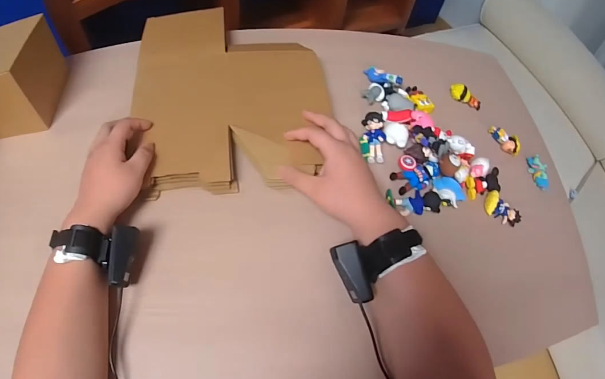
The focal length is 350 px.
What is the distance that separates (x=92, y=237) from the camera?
33.7 centimetres

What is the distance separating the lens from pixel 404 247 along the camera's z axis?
0.375 metres

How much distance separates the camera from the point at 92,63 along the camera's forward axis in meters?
0.589

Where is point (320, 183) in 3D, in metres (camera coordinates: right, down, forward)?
(0.021, -0.007, 0.418)

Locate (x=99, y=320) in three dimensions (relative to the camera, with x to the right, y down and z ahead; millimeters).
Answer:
(-215, 137, 310)

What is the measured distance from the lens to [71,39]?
1.827ft

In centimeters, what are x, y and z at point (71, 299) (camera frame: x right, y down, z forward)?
(-22.9, 10.6, 28.2)

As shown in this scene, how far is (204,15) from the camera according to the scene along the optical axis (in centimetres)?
57.2

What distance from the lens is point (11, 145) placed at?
42.2cm

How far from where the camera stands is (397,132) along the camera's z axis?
515 millimetres

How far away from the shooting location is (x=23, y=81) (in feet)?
1.262

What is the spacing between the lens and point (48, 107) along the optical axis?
18.18 inches
